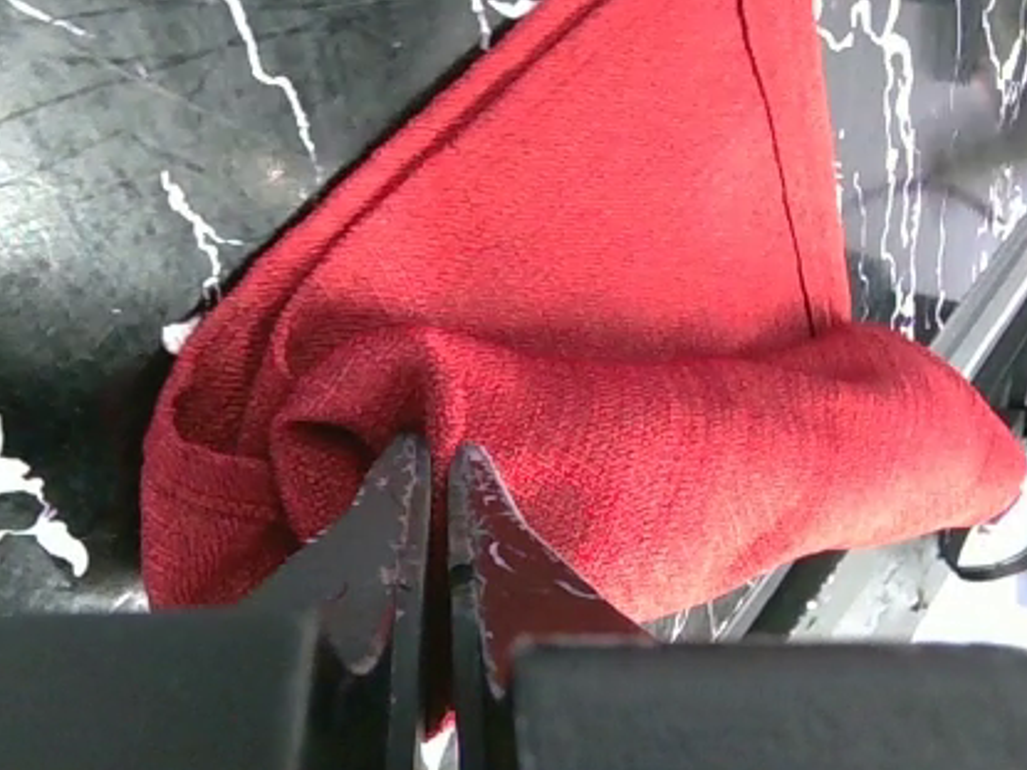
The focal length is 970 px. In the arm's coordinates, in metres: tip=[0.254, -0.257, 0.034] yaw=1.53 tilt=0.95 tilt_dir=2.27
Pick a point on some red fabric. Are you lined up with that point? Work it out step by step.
Red fabric: at (580, 276)
Going straight down, the gripper lands at: (446, 461)
Offset right in the image: about 0.058 m
Offset up in the image: about 0.016 m
Image right, in the arm's axes = (cos(yaw), sin(yaw)) = (cos(1.53), sin(1.53)) = (0.041, 0.999)
Image up, in the arm's axes = (-sin(yaw), cos(yaw)) = (-0.999, 0.041)
Move = offset right * image right + offset up * image up = 0.058 * (0.041, 0.999) + 0.016 * (-0.999, 0.041) = (-0.014, 0.059) m
Target = tip + move = (0.254, -0.257) + (-0.014, 0.059) = (0.240, -0.198) m
Distance to move = sqrt((-0.014)^2 + 0.059^2) = 0.061 m
Lined up (within 0.02 m)? 0.061 >= 0.02, so no
